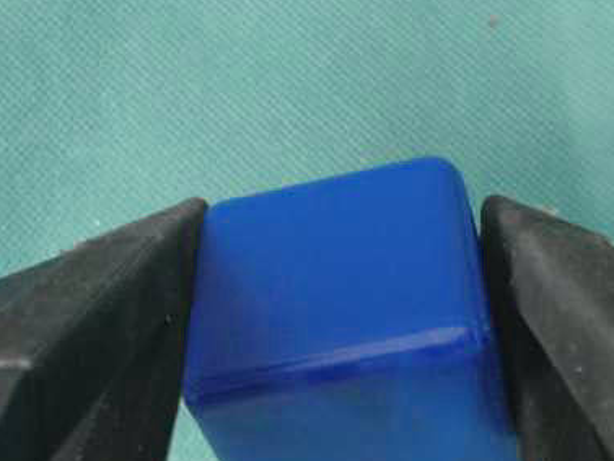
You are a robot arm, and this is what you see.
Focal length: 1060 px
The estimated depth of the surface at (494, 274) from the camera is 5.8 in.
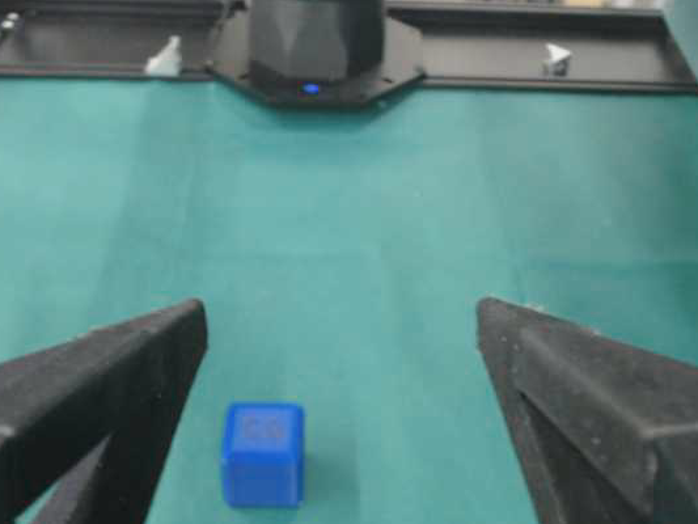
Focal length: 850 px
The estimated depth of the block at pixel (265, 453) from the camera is 15.7 in.
